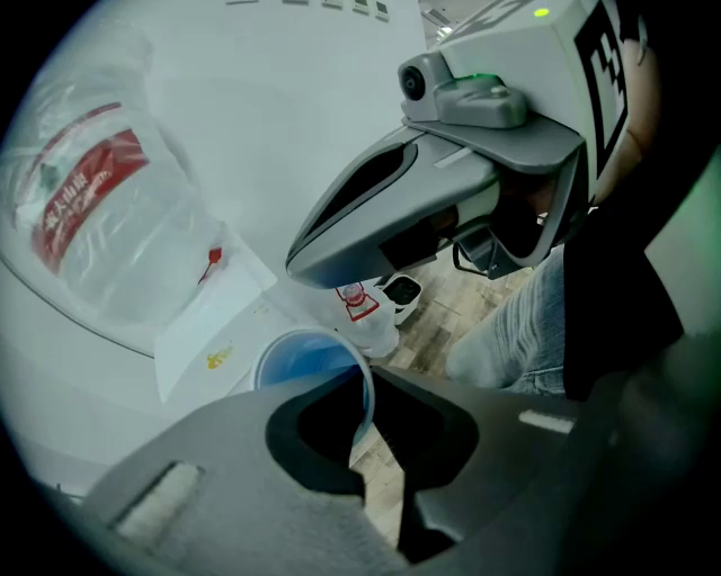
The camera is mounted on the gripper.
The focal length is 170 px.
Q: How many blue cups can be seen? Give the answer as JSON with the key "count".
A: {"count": 1}
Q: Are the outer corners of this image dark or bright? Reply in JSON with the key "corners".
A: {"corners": "dark"}
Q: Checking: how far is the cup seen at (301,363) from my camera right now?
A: ~11cm
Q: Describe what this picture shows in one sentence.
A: A wide-angle view shows a gripper holding a blue cup, with another grey and white gripper device above it, a large clear plastic item with a red label on the left, and a person in jeans on the right.
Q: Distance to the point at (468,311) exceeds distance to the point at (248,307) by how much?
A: ~77cm
